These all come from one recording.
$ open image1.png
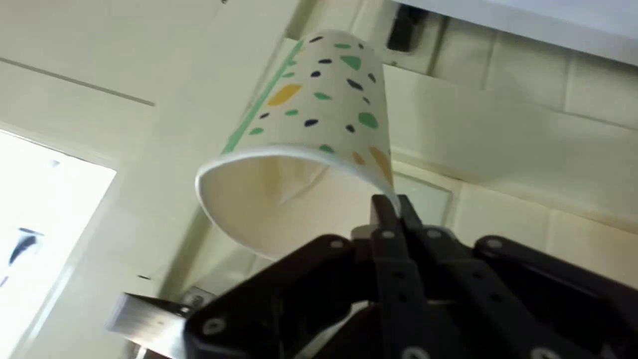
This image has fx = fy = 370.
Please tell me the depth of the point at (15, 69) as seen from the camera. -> ~59.4 centimeters
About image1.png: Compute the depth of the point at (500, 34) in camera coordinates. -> ~43.2 centimeters
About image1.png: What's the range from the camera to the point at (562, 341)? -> ~7.3 centimeters
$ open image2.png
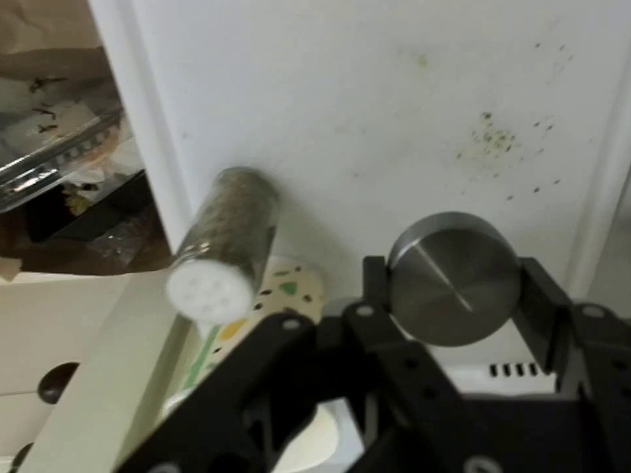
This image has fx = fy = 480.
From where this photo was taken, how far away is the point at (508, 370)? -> ~38.1 centimeters
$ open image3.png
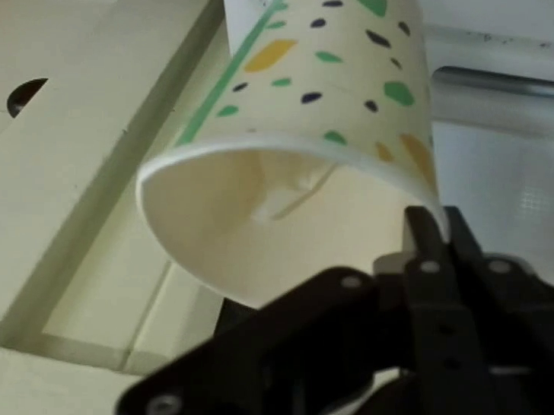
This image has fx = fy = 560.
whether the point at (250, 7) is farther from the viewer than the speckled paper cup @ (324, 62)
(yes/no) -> yes
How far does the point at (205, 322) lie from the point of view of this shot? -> ~31.9 centimeters
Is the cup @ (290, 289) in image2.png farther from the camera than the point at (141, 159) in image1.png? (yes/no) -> no
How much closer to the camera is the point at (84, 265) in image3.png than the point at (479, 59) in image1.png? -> 5.8 centimeters
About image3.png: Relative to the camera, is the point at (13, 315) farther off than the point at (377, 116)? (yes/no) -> yes
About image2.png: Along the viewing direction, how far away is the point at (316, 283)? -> ~32.0 centimeters
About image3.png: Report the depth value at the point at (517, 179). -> ~28.1 centimeters
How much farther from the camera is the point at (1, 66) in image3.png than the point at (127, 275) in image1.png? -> 38.4 centimeters
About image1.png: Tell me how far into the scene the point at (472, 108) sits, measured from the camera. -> ~37.9 centimeters
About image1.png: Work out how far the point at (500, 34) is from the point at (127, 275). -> ~47.9 centimeters
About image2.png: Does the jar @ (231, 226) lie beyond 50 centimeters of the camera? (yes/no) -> no
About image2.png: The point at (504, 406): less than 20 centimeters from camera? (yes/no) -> yes
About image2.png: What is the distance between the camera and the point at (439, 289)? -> ~14.8 centimeters
